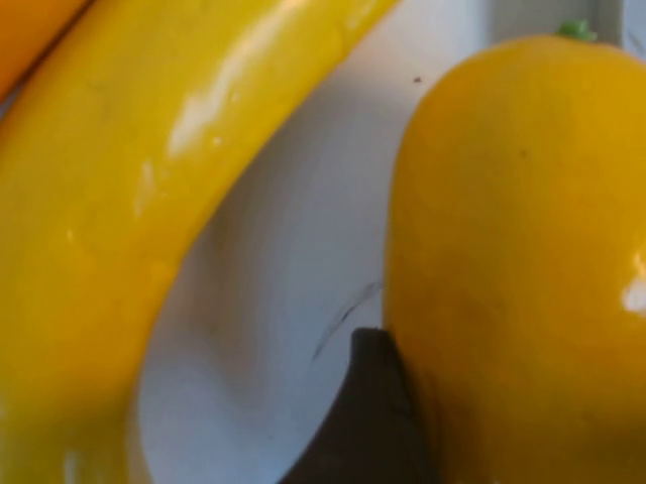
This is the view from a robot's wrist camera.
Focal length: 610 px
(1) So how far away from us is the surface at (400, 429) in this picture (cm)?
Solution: 7.8 cm
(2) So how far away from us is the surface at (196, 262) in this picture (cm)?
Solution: 12.6 cm
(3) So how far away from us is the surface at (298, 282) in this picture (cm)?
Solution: 12.9 cm
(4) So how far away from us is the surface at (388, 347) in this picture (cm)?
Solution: 10.2 cm
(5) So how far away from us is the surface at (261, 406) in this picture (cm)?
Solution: 13.0 cm
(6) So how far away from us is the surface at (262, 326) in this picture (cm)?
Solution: 12.9 cm
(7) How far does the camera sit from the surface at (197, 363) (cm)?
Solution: 12.7 cm
